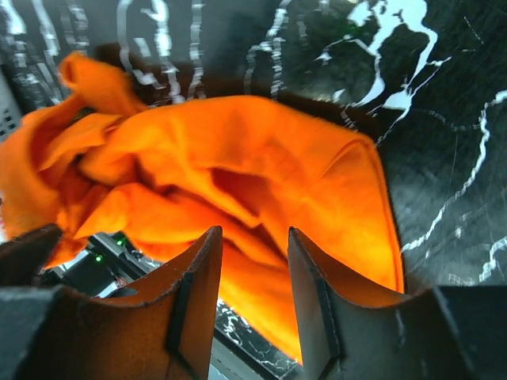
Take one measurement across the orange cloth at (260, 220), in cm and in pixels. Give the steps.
Physical size ≈ 23.2 cm
Endpoints: (21, 128), (401, 275)
Size in the image = √((401 - 21)² + (275 - 128)²) = 407 px
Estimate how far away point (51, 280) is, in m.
0.448
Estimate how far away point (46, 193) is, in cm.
19.3
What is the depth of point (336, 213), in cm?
16.0
